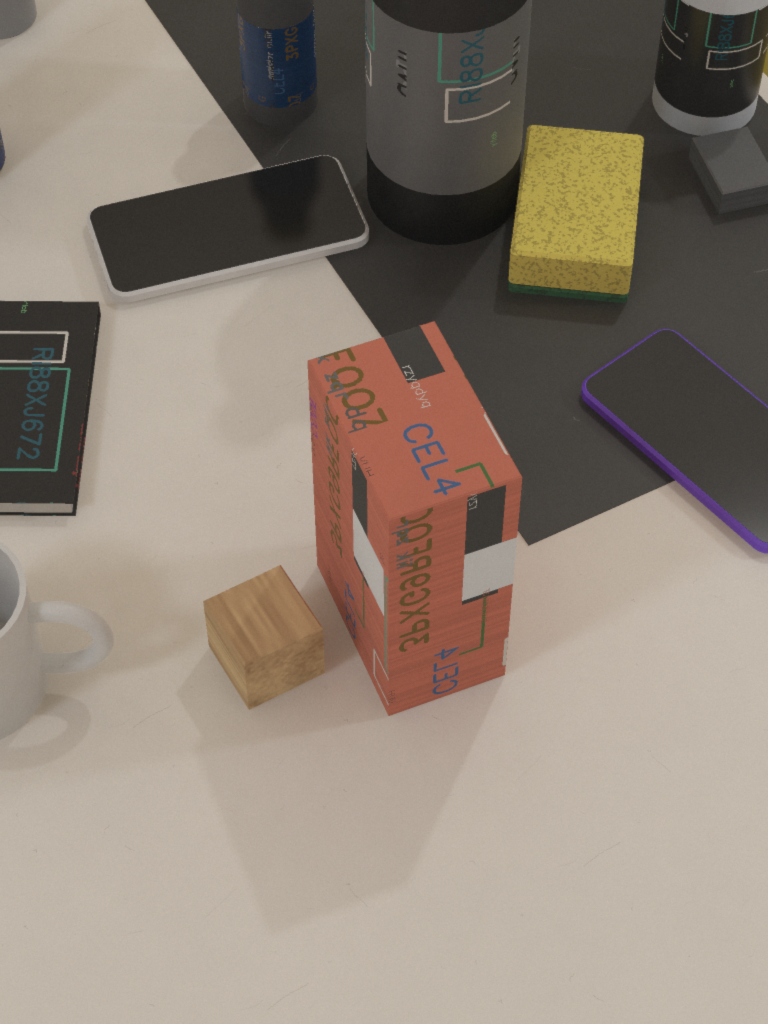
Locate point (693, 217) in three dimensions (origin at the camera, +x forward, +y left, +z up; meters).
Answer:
(1.186, -0.178, 0.169)

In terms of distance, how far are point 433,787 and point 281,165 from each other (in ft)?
1.35

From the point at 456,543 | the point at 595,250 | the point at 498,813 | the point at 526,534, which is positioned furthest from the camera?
the point at 595,250

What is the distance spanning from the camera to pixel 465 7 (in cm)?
103.5

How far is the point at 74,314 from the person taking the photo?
1128 millimetres

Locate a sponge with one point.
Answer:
[576,214]

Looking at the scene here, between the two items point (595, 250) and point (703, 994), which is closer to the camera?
point (703, 994)

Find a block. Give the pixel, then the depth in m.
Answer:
(731, 169), 1.184 m

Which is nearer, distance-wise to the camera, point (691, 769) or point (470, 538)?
point (470, 538)

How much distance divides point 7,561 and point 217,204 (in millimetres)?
308

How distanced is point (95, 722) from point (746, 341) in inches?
16.31

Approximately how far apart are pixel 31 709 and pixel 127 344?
237mm

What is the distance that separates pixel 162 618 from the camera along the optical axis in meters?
1.02

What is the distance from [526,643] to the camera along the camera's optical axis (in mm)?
1016

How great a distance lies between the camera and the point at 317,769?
0.97 meters

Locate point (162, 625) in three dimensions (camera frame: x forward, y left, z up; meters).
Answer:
(1.022, 0.110, -0.056)

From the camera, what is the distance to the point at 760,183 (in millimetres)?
1177

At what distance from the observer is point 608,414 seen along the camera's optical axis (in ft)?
3.58

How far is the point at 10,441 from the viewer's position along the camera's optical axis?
107.6cm
